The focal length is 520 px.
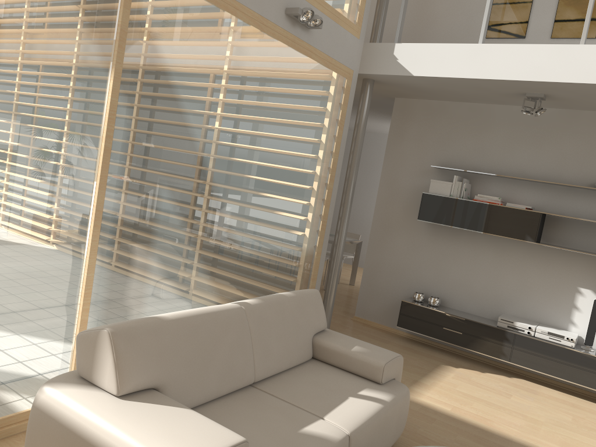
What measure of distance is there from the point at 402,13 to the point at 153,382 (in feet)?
13.5

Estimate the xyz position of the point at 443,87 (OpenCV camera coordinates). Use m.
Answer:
(1.42, -1.34, 5.06)

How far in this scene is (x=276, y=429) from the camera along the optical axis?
2.40 meters

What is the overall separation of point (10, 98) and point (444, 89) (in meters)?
4.02

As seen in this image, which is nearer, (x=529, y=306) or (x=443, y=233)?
(x=529, y=306)

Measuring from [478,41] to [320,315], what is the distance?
3755 millimetres

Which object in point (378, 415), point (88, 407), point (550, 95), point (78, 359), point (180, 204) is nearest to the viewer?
point (88, 407)

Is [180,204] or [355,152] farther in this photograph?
[355,152]

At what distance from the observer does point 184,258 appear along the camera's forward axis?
356 centimetres

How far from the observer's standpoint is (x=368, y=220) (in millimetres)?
10366

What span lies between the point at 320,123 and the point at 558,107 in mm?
2401

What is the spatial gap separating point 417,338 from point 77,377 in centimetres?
434

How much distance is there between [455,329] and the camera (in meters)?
5.36

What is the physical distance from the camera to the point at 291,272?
15.7 feet

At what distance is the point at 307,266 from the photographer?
5009 millimetres

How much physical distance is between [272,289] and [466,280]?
229 centimetres

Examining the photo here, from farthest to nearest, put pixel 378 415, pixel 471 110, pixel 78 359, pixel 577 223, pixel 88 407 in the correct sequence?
pixel 471 110 → pixel 577 223 → pixel 378 415 → pixel 78 359 → pixel 88 407

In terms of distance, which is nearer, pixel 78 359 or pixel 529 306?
pixel 78 359

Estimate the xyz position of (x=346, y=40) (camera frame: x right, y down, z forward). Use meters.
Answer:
(0.45, -1.70, 4.80)

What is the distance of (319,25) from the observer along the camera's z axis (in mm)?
4159

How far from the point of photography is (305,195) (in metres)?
4.73

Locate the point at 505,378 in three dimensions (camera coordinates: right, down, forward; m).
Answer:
(2.03, 1.52, 5.06)

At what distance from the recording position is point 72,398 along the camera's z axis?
212 centimetres
